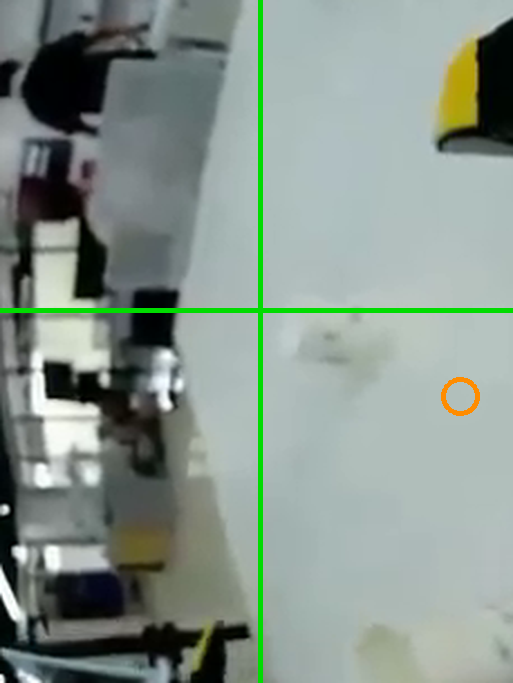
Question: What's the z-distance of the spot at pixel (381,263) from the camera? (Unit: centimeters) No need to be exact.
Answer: 41 cm

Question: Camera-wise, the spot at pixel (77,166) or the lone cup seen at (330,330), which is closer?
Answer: the lone cup seen at (330,330)

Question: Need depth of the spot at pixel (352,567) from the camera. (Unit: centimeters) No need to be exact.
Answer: 41 cm

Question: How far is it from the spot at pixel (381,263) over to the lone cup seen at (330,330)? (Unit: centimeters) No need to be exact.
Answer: 9 cm

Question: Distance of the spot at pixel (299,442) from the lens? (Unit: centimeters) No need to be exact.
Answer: 55 cm

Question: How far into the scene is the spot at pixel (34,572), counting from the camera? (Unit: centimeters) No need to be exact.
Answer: 497 cm

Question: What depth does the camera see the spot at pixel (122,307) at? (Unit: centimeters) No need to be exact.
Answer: 486 cm

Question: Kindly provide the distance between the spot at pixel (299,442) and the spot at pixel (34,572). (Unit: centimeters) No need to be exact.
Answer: 589 cm

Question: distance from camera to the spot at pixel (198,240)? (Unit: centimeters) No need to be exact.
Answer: 112 cm

